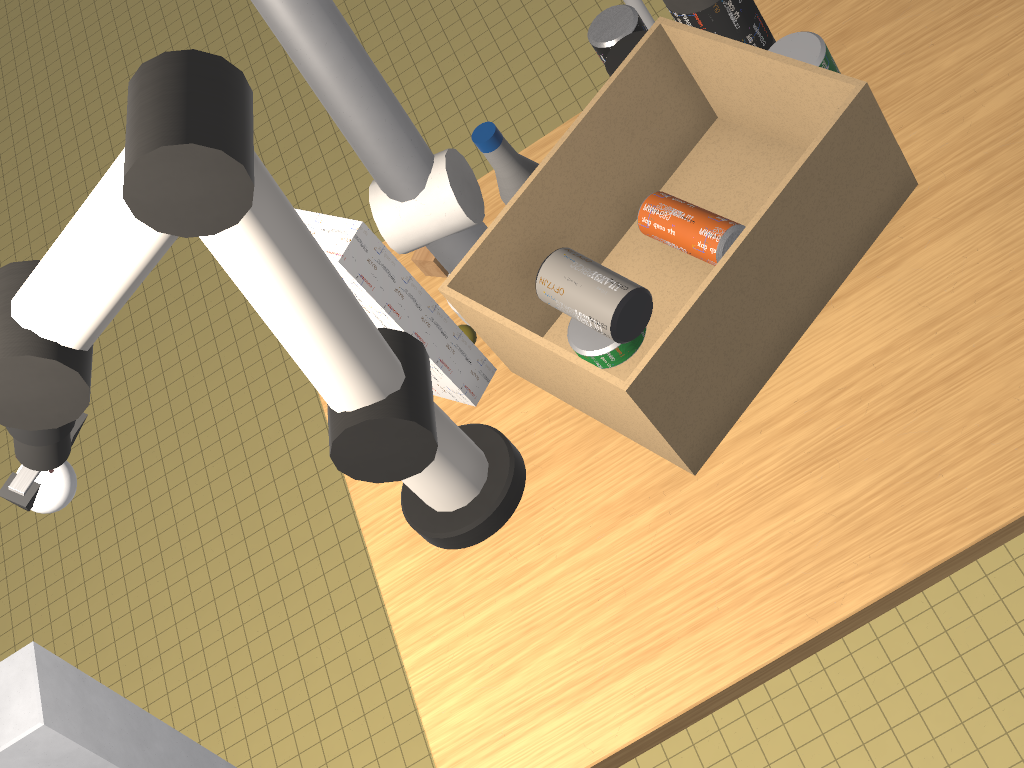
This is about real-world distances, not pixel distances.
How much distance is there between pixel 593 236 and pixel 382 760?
121.9cm

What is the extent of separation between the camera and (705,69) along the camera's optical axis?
1960 millimetres

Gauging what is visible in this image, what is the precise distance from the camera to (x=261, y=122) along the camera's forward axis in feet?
13.120

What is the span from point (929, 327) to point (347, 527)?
1.638 m

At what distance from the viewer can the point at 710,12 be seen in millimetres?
1939

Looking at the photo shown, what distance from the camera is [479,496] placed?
6.151ft

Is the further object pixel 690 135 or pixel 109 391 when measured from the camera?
pixel 109 391

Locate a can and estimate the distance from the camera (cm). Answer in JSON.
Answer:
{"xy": [594, 295], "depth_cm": 185.5}

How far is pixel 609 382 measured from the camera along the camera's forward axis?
1.690 m

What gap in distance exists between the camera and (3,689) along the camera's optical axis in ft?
8.072

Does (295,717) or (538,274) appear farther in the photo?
(295,717)

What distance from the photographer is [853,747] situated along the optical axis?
248.0 centimetres

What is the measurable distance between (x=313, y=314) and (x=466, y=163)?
1.360 ft

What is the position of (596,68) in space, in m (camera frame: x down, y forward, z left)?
(-0.643, 3.534, -0.172)

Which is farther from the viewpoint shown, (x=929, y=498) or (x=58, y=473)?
(x=58, y=473)

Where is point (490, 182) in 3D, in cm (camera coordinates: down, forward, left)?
(-25.5, 219.3, 2.7)

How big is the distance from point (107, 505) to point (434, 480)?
186.8 cm

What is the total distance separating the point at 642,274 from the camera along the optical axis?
6.490ft
